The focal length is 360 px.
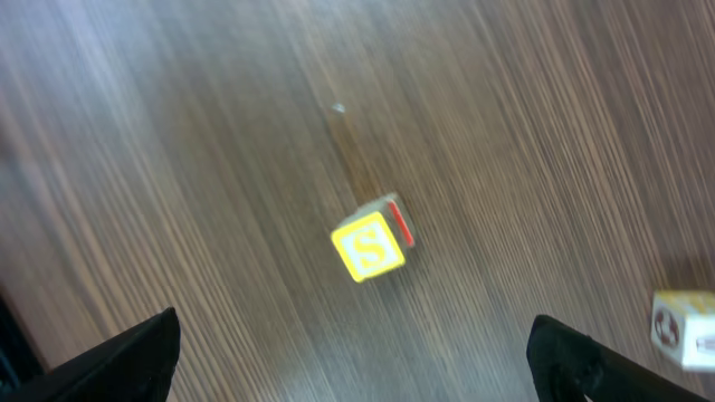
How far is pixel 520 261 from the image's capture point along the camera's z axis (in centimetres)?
23.1

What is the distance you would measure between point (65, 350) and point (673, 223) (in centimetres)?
47.7

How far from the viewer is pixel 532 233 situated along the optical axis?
0.226 m

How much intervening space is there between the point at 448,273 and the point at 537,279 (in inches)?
2.20

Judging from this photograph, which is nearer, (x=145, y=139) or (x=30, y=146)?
(x=145, y=139)

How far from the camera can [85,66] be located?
26.6cm

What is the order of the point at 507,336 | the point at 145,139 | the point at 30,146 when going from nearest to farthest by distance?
the point at 507,336, the point at 145,139, the point at 30,146

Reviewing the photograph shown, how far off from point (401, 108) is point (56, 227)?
29.8cm

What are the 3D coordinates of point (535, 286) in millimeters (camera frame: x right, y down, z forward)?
(117, 56, 232)

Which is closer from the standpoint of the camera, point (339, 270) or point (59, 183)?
point (339, 270)

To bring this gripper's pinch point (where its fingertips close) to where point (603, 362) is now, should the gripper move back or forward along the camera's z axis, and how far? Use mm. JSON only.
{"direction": "back", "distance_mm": 26}

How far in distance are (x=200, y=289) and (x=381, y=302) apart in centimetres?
14.2

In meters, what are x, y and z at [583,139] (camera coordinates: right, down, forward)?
(0.135, -0.036, 0.211)

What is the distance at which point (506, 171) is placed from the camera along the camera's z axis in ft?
0.731

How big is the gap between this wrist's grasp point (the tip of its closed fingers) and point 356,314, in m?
0.172

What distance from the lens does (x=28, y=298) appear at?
32.0 centimetres

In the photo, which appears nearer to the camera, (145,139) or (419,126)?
(419,126)

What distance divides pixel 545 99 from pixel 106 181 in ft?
1.039

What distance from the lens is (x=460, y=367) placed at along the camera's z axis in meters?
0.253

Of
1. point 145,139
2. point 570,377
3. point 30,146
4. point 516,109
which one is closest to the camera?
point 570,377

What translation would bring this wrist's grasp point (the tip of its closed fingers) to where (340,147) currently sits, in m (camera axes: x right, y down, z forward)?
(-0.009, -0.069, 0.145)

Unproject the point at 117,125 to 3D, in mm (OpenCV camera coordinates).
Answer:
(-177, -56, 270)

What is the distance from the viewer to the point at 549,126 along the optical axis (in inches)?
8.40

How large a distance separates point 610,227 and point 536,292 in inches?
2.32

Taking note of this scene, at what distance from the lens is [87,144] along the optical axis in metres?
0.278

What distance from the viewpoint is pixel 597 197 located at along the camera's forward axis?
8.48 inches

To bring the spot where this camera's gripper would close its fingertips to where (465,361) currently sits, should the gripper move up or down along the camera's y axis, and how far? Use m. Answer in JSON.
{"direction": "down", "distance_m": 0.077}
